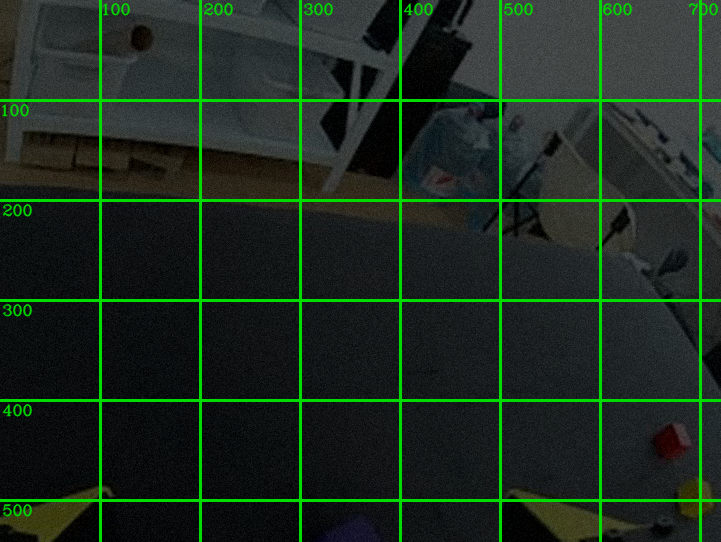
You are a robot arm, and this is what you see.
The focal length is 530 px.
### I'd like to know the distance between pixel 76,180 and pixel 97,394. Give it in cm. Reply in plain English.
Pixel 76,180 and pixel 97,394 sit about 137.8cm from each other.

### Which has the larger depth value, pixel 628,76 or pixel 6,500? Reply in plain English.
For pixel 628,76 versus pixel 6,500, the deeper object is pixel 628,76.

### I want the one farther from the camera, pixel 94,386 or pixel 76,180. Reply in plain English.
Of pixel 94,386 and pixel 76,180, the one farther from the camera is pixel 76,180.

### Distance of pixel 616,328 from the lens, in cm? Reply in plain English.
Relative to the camera, pixel 616,328 sits at a depth of 66.0cm.

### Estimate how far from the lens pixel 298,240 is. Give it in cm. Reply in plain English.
The camera sees pixel 298,240 at a depth of 46.2cm.

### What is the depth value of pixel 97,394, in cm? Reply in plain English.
The camera is separated from pixel 97,394 by 27.5cm.

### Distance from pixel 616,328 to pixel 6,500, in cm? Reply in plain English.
The vector from pixel 6,500 to pixel 616,328 has a length of 69.7cm.

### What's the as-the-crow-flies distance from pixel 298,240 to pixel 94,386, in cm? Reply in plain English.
Straight-line distance, pixel 298,240 to pixel 94,386: 23.1cm.

